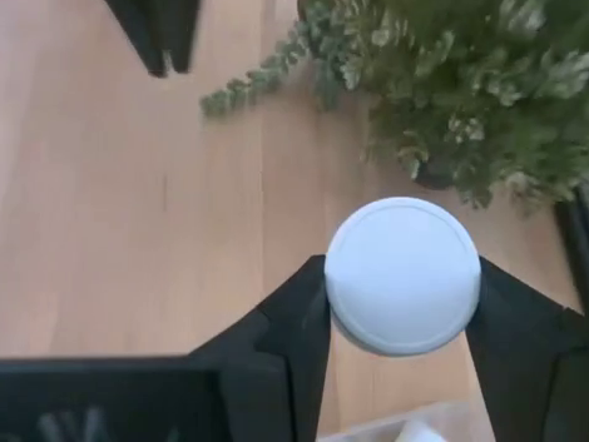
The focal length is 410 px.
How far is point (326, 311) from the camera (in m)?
0.090
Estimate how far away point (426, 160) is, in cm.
20.1
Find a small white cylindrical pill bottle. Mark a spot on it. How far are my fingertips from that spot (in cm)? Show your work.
Where the fingertips would meet: pixel (387, 286), depth ≈ 10.9 cm
Small white cylindrical pill bottle: pixel (404, 278), depth ≈ 9.0 cm
Forward = object depth − fingertip depth = 9.0 − 10.9 = -1.9 cm
Right of the fingertips ≈ 0.2 cm
Down from the fingertips ≈ -0.5 cm
Total distance = √(forward² + right² + down²) = √((-1.9)² + 0.2² + (-0.5)²) = 2.0 cm
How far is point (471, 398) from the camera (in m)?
0.284
